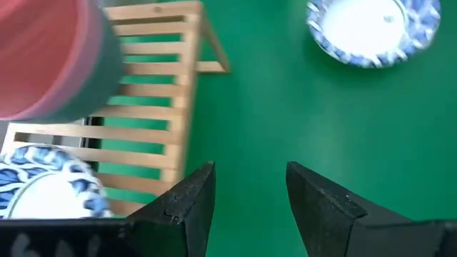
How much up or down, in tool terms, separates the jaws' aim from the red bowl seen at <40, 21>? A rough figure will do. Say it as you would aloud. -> Up: seven centimetres
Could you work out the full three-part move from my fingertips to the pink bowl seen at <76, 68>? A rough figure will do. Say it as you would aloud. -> Left: fourteen centimetres, up: four centimetres, forward: ten centimetres
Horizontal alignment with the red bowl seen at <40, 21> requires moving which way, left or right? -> Left
